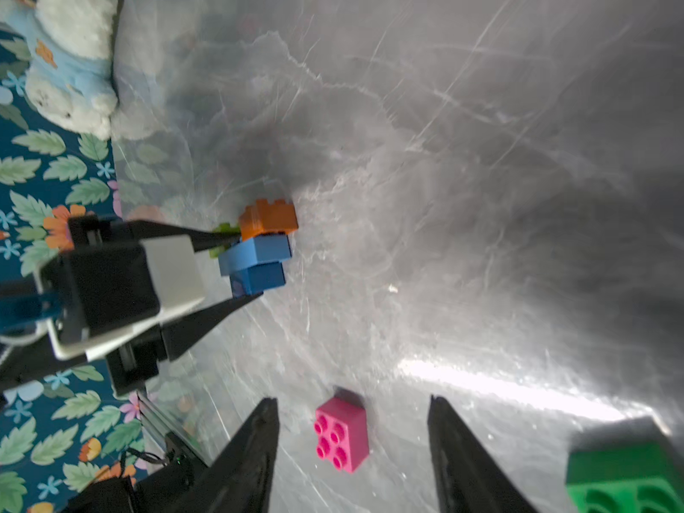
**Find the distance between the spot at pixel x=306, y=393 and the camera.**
24.5 centimetres

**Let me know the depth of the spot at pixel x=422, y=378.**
16.7 centimetres

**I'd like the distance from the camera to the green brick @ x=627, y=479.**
10.0 centimetres

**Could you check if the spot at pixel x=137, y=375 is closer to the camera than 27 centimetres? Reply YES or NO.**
YES

